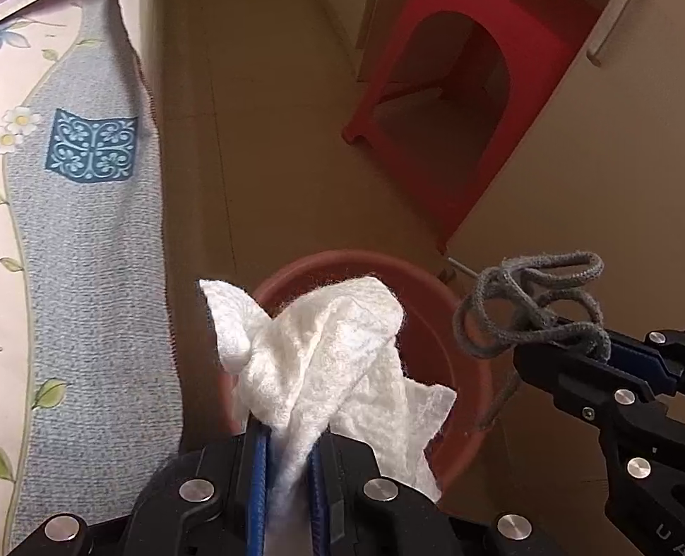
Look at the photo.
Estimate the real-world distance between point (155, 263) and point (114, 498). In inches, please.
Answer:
8
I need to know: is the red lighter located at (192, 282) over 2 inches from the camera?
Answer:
red lighter not visible
